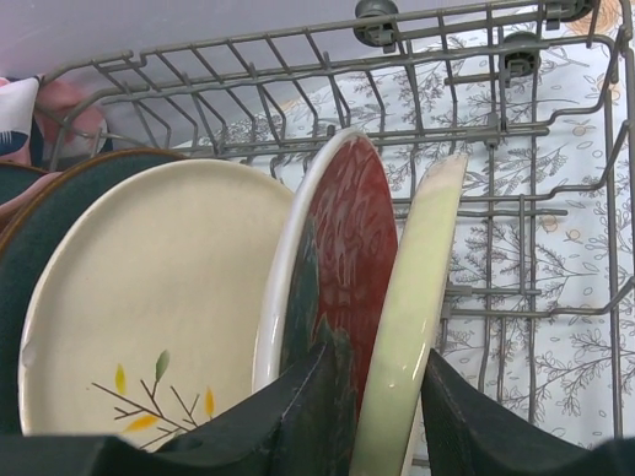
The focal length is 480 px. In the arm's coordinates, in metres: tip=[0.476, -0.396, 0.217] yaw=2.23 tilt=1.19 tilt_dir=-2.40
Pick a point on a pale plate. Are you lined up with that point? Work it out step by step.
Pale plate: at (144, 319)
Going straight down, the gripper lands at: (374, 356)
Gap right in the image ≈ -0.114 m
Gap up in the image ≈ 0.028 m
Image right, in the arm's axes = (cos(yaw), sin(yaw)) = (cos(2.23), sin(2.23)) = (-0.612, 0.790)
Image up, in the arm's axes = (-sin(yaw), cos(yaw)) = (-0.790, -0.612)
Move = gap right × image right + gap up × image up = -0.114 × (-0.612, 0.790) + 0.028 × (-0.790, -0.612) = (0.048, -0.107) m
Goal = tip + move = (0.476, -0.396) + (0.048, -0.107) = (0.524, -0.503) m
Length of the move = √(0.048² + (-0.107)²) = 0.117 m
Lined up (within 0.02 m)? 0.117 ≥ 0.02, so no
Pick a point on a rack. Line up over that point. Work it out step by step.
Rack: at (209, 85)
Going straight down, the gripper lands at: (374, 356)
Gap right in the image ≈ -0.158 m
Gap up in the image ≈ 0.238 m
Image right, in the arm's axes = (cos(yaw), sin(yaw)) = (cos(2.23), sin(2.23)) = (-0.612, 0.790)
Image up, in the arm's axes = (-sin(yaw), cos(yaw)) = (-0.790, -0.612)
Move = gap right × image right + gap up × image up = -0.158 × (-0.612, 0.790) + 0.238 × (-0.790, -0.612) = (-0.091, -0.270) m
Goal = tip + move = (0.476, -0.396) + (-0.091, -0.270) = (0.385, -0.666) m
Length of the move = √((-0.091)² + (-0.270)²) = 0.285 m
Already lined up (within 0.02 m)? 0.285 ≥ 0.02, so no
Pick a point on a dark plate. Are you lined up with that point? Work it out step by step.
Dark plate: at (39, 226)
Going straight down, the gripper lands at: (374, 356)
Gap right in the image ≈ -0.132 m
Gap up in the image ≈ 0.054 m
Image right, in the arm's axes = (cos(yaw), sin(yaw)) = (cos(2.23), sin(2.23)) = (-0.612, 0.790)
Image up, in the arm's axes = (-sin(yaw), cos(yaw)) = (-0.790, -0.612)
Move = gap right × image right + gap up × image up = -0.132 × (-0.612, 0.790) + 0.054 × (-0.790, -0.612) = (0.038, -0.137) m
Goal = tip + move = (0.476, -0.396) + (0.038, -0.137) = (0.514, -0.533) m
Length of the move = √(0.038² + (-0.137)²) = 0.142 m
Lined up (within 0.02 m)? 0.142 ≥ 0.02, so no
